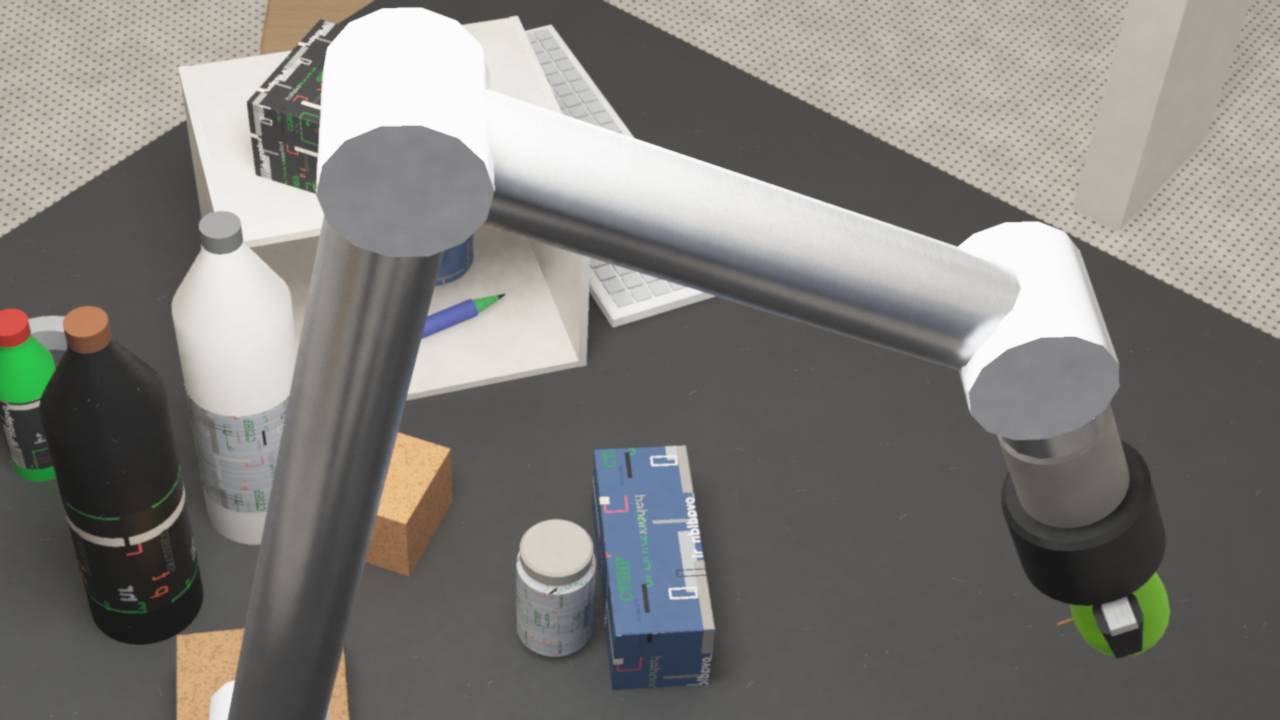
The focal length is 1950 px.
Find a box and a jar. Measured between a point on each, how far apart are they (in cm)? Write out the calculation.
Box: pixel (651, 568), depth ≈ 150.3 cm
Jar: pixel (555, 588), depth ≈ 146.5 cm
Difference in the image plane ≈ 7.3 cm
Depth difference = 150.3 − 146.5 = 3.8 cm
Total distance = √(difference in the image plane² + depth difference²) = √(7.3² + 3.8²) = 8.2 cm
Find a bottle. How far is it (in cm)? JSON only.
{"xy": [23, 396], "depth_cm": 155.8}
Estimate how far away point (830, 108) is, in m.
3.349
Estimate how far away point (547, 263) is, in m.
1.794
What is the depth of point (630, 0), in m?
3.544
